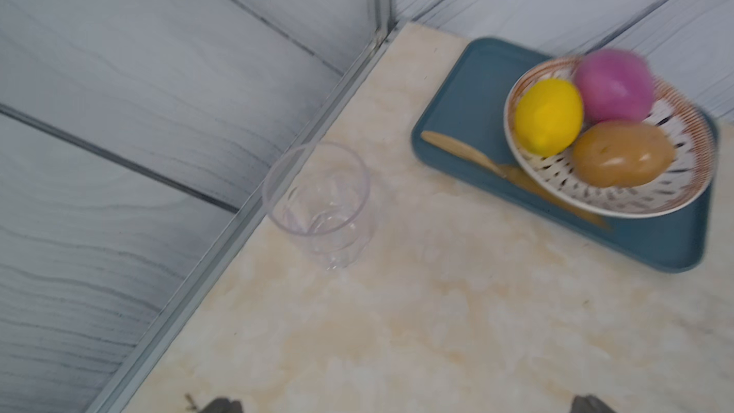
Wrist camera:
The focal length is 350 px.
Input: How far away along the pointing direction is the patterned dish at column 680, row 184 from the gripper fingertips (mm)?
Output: 247
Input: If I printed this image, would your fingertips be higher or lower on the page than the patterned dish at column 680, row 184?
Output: lower
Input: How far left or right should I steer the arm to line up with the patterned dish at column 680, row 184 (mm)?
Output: right by 277
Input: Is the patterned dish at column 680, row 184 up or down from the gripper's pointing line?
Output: down
